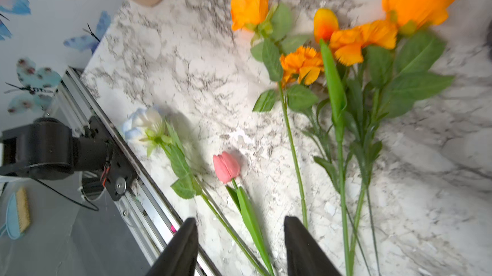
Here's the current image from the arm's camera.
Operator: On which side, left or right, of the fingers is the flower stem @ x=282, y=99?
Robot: right
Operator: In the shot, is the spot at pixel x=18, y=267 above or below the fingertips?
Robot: below
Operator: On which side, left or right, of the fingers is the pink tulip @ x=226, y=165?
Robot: left
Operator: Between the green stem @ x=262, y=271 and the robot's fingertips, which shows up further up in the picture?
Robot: the robot's fingertips
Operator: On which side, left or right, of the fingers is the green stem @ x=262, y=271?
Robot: right
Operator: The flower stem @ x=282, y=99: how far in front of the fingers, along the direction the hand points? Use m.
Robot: 0.192 m
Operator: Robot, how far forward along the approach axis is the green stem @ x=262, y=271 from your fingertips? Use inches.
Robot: 3.4 in
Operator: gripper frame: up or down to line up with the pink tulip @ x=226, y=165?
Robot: down
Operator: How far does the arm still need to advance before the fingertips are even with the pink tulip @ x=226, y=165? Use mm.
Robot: 157 mm
